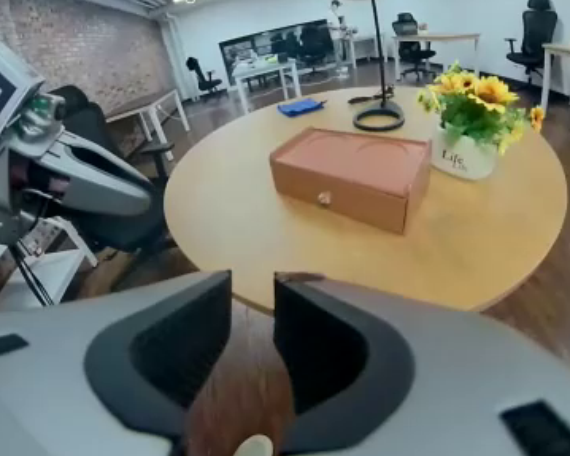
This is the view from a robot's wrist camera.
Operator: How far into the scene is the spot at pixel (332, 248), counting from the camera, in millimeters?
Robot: Approx. 320 mm
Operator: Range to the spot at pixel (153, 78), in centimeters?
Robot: Approx. 334.9 cm
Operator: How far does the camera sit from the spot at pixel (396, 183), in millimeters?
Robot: Approx. 286 mm
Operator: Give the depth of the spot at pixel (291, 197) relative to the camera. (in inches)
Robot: Approx. 16.3 in
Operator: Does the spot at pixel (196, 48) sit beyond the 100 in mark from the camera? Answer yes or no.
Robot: Yes
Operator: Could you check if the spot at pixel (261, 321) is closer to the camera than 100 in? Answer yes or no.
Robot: Yes
